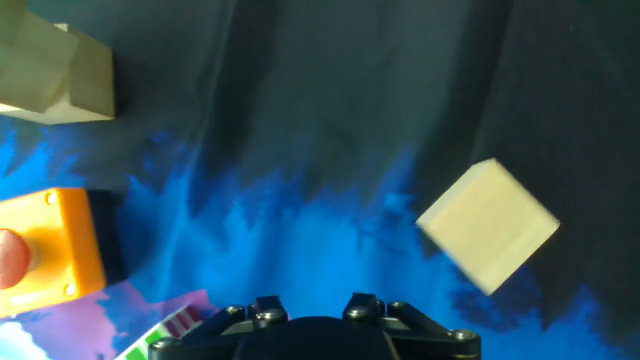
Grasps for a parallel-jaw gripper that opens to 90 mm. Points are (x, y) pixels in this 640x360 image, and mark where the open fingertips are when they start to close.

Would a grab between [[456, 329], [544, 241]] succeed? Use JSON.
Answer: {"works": false, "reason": "slips"}

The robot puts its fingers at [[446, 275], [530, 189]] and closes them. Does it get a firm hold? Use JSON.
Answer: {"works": true}

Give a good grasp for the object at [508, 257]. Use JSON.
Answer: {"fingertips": [[432, 182], [523, 268]]}

